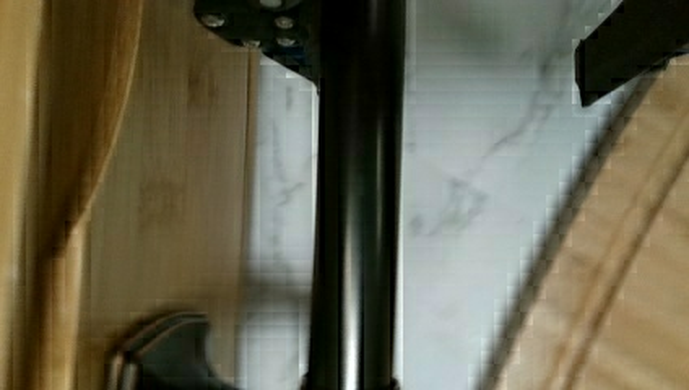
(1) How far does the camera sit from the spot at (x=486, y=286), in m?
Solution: about 0.203 metres
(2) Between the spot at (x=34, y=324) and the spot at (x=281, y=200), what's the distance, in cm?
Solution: about 12.7 centimetres
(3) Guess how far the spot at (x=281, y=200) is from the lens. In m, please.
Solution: about 0.212 metres
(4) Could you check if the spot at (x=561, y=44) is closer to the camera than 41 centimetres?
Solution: yes
